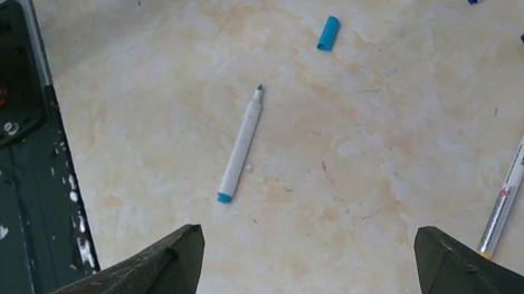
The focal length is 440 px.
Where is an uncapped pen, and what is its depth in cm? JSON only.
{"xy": [241, 142], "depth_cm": 38.1}
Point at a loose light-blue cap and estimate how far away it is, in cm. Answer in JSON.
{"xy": [330, 34], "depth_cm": 39.1}
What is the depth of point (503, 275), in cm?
9.9
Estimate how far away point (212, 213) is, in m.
0.38
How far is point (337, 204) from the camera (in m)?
0.35
